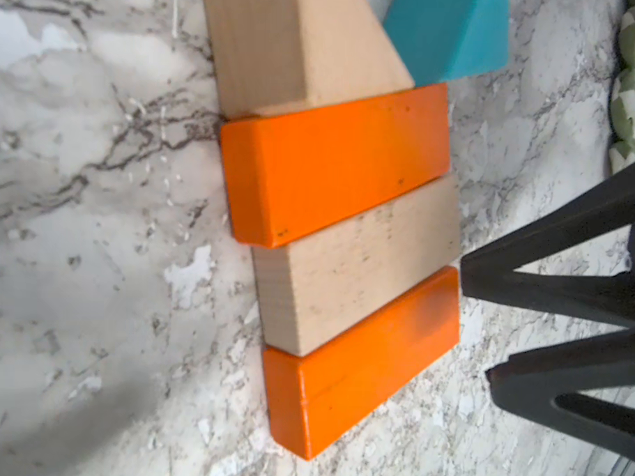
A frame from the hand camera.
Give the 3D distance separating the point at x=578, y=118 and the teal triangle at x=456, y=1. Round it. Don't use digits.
Eight inches

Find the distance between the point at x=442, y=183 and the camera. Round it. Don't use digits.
Seven inches

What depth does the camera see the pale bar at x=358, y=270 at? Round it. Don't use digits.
Five inches

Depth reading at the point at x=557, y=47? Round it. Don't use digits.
Eleven inches

